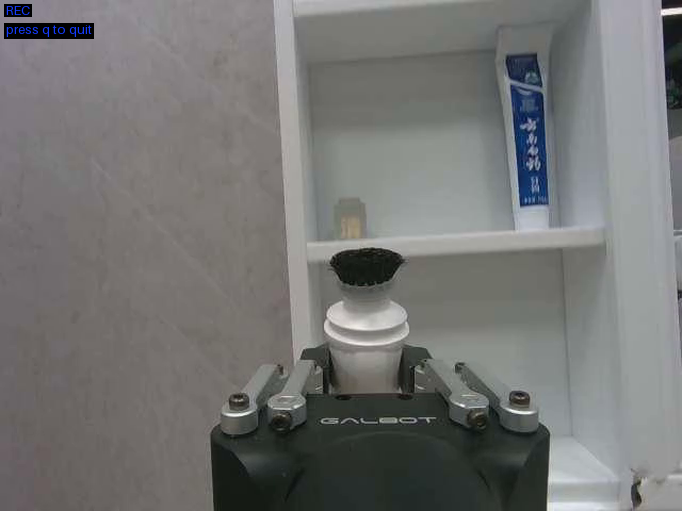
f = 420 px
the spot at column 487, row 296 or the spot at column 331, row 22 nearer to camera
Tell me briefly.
I'd say the spot at column 331, row 22.
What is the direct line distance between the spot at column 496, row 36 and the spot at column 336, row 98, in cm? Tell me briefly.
Just about 17.1 cm.
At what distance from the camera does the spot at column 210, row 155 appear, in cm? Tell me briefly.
I'd estimate 48.9 cm.
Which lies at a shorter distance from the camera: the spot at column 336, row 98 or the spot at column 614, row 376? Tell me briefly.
The nearer one is the spot at column 614, row 376.
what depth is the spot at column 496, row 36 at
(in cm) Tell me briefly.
Roughly 41.0 cm from the viewpoint.
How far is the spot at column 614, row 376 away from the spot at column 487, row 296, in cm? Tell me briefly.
Roughly 13.6 cm in a straight line.
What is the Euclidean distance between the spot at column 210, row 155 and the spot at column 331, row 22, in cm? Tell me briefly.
I get 20.8 cm.
